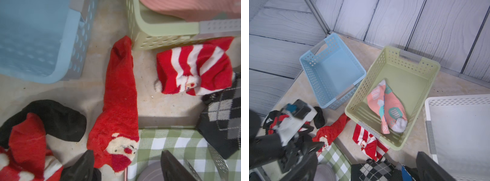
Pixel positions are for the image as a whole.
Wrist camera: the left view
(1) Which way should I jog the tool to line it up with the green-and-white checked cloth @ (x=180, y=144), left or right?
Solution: Easy: right.
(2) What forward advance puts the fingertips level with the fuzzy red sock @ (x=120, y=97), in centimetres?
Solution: 7.0 centimetres in the pointing direction.
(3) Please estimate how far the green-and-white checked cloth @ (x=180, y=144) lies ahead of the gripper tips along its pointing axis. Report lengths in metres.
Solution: Approximately 0.066 metres.
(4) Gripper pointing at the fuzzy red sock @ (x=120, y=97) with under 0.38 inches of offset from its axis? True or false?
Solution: False
